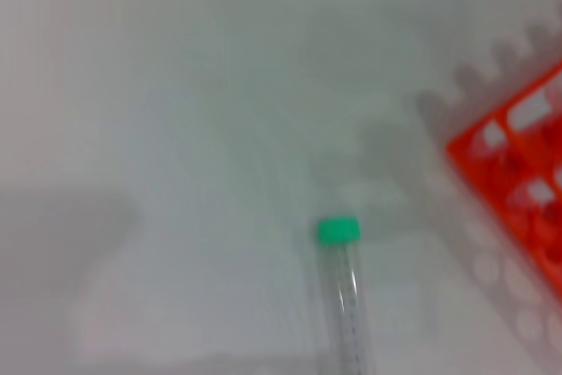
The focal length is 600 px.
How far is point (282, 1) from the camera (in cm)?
37.6
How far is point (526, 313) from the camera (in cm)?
34.4
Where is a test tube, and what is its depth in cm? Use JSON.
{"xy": [338, 231], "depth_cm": 31.7}
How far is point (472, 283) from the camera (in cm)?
34.1
